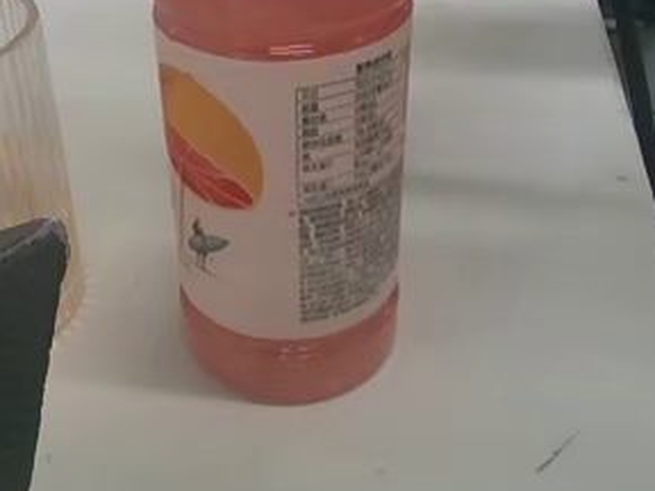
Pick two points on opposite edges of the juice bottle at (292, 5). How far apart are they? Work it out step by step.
Physical size ~ 5.6 cm
Endpoints: (155, 5), (410, 5)
Size in the image = 410 - 155 = 255 px
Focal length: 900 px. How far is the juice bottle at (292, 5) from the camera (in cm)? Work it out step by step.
Depth = focal length * physical size / size in the image = 900 * 5.6 / 255 = 19.8 cm
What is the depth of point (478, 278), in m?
0.282
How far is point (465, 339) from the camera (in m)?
0.260
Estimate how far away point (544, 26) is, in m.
0.432
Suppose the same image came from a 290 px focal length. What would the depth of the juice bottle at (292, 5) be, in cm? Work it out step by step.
Depth = focal length * physical size / size in the image = 290 * 5.6 / 255 = 6.4 cm
